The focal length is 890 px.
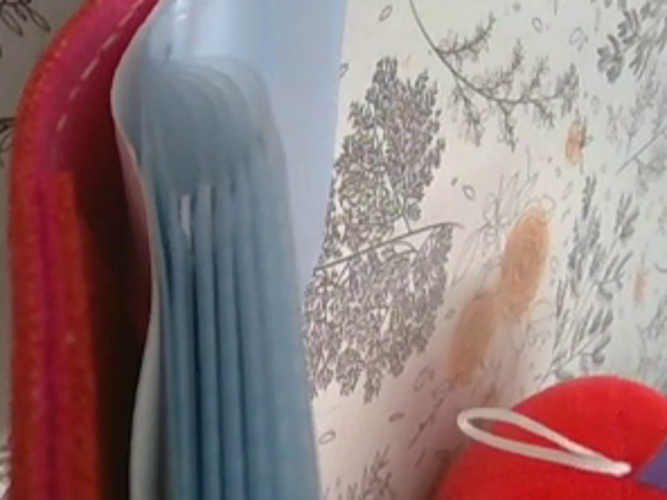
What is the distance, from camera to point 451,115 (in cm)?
25.5

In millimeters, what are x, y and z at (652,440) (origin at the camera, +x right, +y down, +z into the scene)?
(84, 51, 253)

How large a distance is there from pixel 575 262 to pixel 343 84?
0.625ft

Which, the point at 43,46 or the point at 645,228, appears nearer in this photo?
the point at 43,46

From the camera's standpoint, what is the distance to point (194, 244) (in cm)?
6.1

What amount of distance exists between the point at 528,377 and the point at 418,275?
11.1 cm

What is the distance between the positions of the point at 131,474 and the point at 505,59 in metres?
0.24

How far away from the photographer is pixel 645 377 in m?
0.50

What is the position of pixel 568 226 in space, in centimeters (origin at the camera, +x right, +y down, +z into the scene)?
(8.8, -0.9, 35.4)

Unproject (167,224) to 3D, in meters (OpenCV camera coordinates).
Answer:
(-0.012, -0.002, 0.062)

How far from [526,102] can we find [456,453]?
4.60 inches

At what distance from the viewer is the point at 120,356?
2.41 inches

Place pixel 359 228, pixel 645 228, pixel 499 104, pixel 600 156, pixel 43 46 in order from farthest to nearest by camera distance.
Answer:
pixel 645 228, pixel 600 156, pixel 499 104, pixel 359 228, pixel 43 46

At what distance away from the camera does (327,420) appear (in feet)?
0.75

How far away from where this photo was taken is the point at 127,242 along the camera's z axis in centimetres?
6.7

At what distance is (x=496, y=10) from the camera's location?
26.5 centimetres

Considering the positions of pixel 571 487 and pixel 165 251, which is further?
pixel 571 487

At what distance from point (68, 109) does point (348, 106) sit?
143 mm

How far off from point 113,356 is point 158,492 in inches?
0.43

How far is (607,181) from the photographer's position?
0.38 meters

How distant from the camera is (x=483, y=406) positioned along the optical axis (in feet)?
1.03

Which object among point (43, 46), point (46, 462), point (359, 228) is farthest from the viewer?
point (359, 228)

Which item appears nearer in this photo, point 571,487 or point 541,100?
point 571,487
